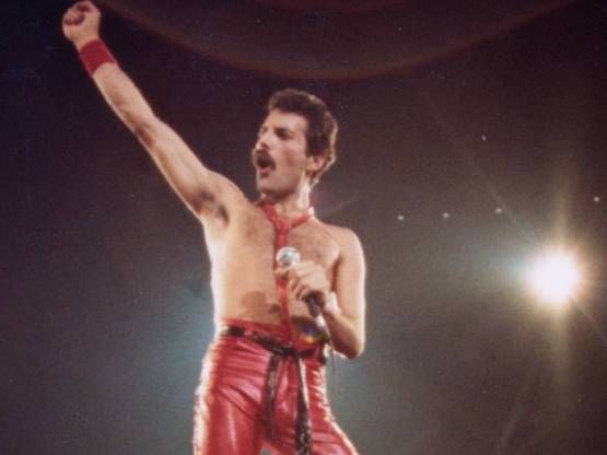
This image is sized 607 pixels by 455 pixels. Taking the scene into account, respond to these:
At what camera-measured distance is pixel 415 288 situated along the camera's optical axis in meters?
6.22

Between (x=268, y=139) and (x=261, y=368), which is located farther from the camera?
(x=268, y=139)

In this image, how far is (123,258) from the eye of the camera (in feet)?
18.2

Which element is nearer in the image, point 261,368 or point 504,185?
point 261,368

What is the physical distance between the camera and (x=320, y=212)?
19.3ft

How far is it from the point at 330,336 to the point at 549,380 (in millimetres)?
4349

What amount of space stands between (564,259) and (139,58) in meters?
3.80

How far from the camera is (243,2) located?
4952mm

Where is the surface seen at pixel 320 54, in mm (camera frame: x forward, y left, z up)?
(5231, -128, 1272)

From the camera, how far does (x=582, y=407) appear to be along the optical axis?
6068mm

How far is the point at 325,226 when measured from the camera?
9.19ft

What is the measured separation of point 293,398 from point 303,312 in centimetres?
29

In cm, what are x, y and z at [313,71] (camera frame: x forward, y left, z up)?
(527, -7, 115)

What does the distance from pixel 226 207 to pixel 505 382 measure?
439cm

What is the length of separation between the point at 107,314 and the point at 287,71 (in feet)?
7.56

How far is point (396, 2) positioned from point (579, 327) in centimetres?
317

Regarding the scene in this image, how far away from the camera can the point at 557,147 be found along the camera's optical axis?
571 centimetres

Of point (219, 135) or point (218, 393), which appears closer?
point (218, 393)

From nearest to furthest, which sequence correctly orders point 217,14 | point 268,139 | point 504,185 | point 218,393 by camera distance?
point 218,393, point 268,139, point 217,14, point 504,185

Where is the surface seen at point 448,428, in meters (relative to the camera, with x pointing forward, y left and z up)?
(6.10, -1.24, -1.72)

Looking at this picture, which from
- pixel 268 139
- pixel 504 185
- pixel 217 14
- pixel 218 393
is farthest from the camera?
pixel 504 185

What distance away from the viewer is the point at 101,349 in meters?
5.48

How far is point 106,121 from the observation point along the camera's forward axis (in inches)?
209
